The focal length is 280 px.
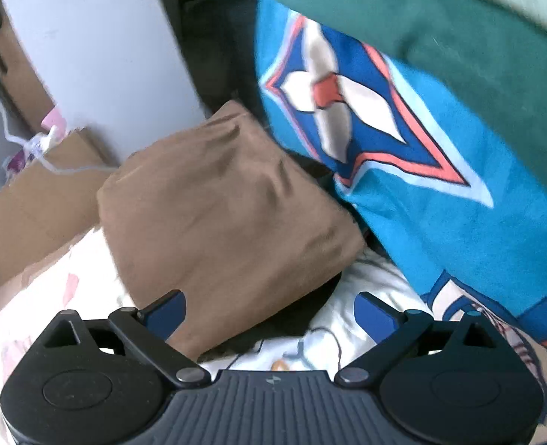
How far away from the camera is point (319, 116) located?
20.5 centimetres

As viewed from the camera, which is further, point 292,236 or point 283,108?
point 292,236

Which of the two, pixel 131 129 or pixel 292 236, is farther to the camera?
pixel 131 129

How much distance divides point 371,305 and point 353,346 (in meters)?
0.218

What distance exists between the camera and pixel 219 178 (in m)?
0.348

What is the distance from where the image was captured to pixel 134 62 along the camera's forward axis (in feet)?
1.172

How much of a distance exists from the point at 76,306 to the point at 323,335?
0.433 m

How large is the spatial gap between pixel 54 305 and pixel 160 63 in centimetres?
49.5

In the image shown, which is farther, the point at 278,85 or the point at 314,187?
the point at 314,187

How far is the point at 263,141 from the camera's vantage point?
0.367 metres

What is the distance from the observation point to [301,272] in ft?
0.963

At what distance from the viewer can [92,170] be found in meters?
0.455

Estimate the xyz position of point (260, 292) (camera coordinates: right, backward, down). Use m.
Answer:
(-0.013, -0.287, 0.073)

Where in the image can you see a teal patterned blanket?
[446, 183]

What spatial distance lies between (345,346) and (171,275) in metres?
0.216

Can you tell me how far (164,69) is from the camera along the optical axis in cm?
38.8

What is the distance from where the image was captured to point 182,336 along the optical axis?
0.285m

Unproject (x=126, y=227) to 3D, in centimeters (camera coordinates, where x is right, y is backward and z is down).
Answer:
(-18.7, -32.2, 0.5)
